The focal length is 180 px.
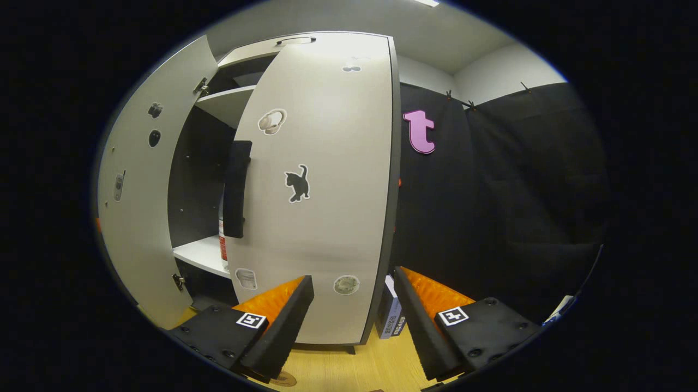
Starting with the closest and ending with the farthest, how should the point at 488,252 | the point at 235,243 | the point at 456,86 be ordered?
the point at 235,243 < the point at 488,252 < the point at 456,86

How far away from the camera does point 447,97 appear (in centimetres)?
89.2

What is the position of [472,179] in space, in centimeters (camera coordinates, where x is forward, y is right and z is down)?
(87.2, 74.7, -14.6)

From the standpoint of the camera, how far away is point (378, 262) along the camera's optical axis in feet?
0.91

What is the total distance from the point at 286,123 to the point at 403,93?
101.0 centimetres

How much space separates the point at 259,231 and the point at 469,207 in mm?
1065

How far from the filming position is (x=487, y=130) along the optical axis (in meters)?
0.76

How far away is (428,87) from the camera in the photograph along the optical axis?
3.821ft

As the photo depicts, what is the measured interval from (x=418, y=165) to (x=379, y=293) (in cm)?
76.8

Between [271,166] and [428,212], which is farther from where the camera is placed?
[428,212]

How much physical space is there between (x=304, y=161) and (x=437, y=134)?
93.3cm

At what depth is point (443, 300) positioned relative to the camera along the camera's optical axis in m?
0.08

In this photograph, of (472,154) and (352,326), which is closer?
(352,326)

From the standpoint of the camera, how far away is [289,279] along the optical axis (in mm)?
245

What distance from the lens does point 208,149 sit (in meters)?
0.39

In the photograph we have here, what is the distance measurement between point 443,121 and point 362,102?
91.0cm

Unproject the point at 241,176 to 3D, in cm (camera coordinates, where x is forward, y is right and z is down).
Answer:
(18.8, -13.6, -3.5)

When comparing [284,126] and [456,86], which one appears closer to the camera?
[284,126]

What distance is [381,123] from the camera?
10.52 inches

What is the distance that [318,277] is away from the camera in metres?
0.26

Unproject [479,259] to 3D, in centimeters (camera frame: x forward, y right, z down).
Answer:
(76.6, 75.7, 39.4)

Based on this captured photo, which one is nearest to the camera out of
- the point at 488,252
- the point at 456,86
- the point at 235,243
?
the point at 235,243

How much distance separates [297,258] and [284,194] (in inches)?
4.38
